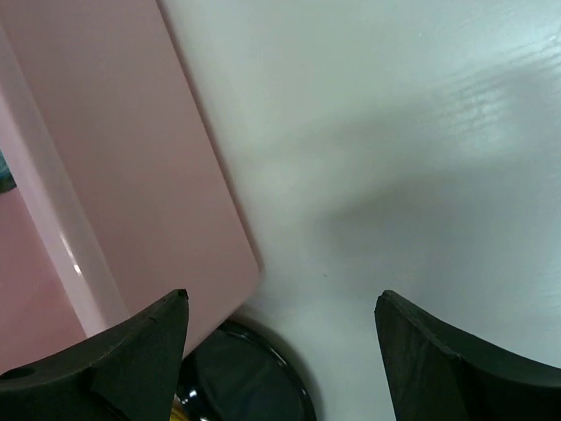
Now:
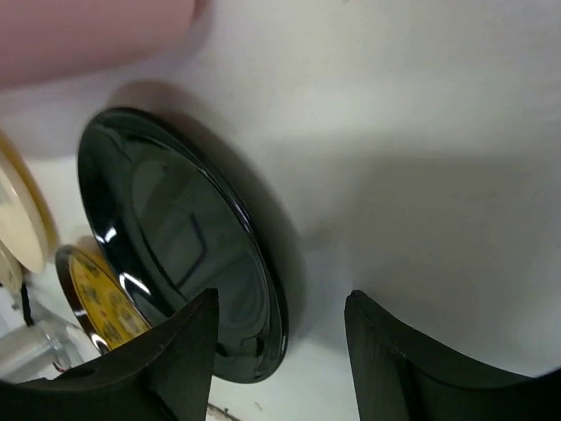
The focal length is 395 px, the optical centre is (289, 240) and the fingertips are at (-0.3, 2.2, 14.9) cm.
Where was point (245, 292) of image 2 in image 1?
[280, 408]
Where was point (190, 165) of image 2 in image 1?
[247, 341]
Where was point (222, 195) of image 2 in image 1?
[263, 348]
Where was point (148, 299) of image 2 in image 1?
out of view
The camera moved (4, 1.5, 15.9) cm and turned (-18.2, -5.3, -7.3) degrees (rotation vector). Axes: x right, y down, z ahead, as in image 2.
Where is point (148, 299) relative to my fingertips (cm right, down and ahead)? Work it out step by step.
Same point in image 1: out of view, so can't triangulate
Depth by eye ≈ 24.5 cm
Right of the camera = (x − centre x) × depth / focal length = (148 − 289) × 24.5 / 395 = -8.7 cm
Down from the camera = (y − centre y) × depth / focal length = (299 − 240) × 24.5 / 395 = 3.7 cm
Offset = (right, down, depth) − fingertips = (-8.7, 3.7, 24.5) − (-0.3, 2.2, 14.9) = (-8.4, 1.5, 9.6) cm
Is that point where the fingertips would close? no
